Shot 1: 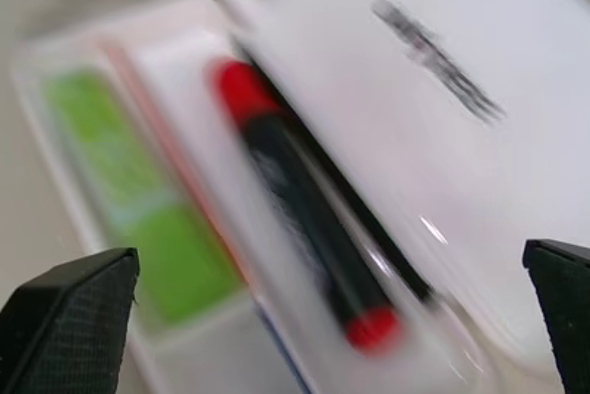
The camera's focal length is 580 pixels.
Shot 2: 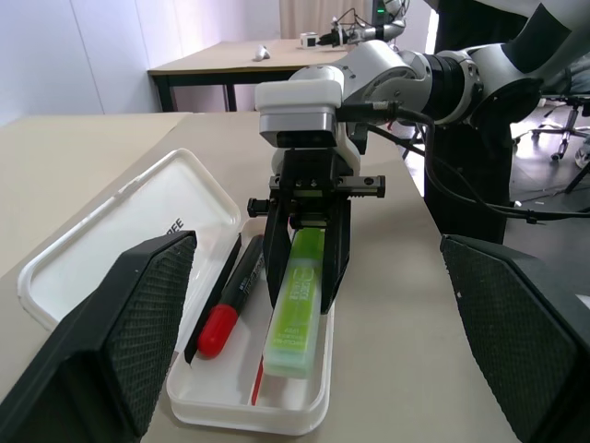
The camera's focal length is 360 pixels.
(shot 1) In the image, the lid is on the right.
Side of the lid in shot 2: left.
